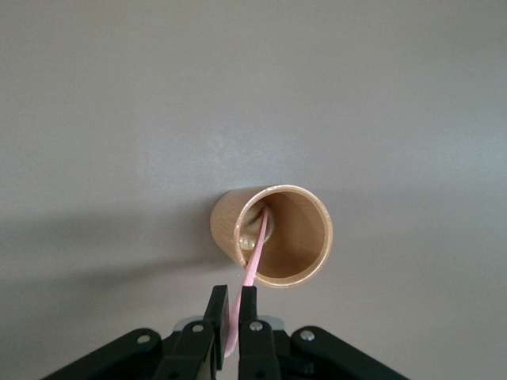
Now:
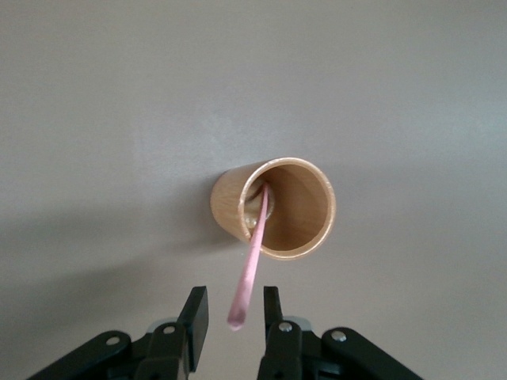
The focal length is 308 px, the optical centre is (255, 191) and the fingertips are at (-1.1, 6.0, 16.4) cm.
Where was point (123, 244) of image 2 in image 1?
[122, 257]
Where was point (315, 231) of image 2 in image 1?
[311, 260]
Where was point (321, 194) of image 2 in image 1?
[318, 222]
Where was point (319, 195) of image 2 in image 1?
[317, 223]
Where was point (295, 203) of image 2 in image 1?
[293, 228]
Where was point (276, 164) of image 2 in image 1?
[274, 190]
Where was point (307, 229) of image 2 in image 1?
[303, 256]
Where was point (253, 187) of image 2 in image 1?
[254, 209]
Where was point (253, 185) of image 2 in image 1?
[252, 209]
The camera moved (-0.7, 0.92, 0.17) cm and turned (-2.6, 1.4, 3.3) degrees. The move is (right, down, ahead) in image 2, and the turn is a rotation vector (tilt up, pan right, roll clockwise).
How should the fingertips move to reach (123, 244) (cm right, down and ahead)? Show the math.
In image 1: (122, 257)
Lens distortion: small
Corrected for the turn = (122, 257) rotated by (2.6, -1.4, -3.3) degrees = (118, 251)
Shift in y = 251 - 244 = 7 px, too small to triangulate
Estimated depth ~ 31.6 cm
Right of the camera ~ -13.7 cm
Down from the camera ~ 5.5 cm
Offset = (right, down, depth) - fingertips = (-13.7, 5.5, 31.6) - (-1.1, 6.0, 16.4) = (-12.6, -0.5, 15.2) cm
Between the fingers? no
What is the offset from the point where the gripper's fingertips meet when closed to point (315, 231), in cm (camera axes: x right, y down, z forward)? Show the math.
In image 1: (311, 260)
Lens distortion: small, but there's too little parallax to triangulate reliably
Estimated depth ~ 25.3 cm
Right of the camera = (x - centre x) * depth / focal length = (315 - 255) * 25.3 / 308 = 4.9 cm
Down from the camera = (y - centre y) * depth / focal length = (231 - 191) * 25.3 / 308 = 3.3 cm
Offset = (right, down, depth) - fingertips = (4.9, 3.3, 25.3) - (-1.1, 6.0, 16.4) = (6.0, -2.7, 8.9) cm
Between the fingers? no
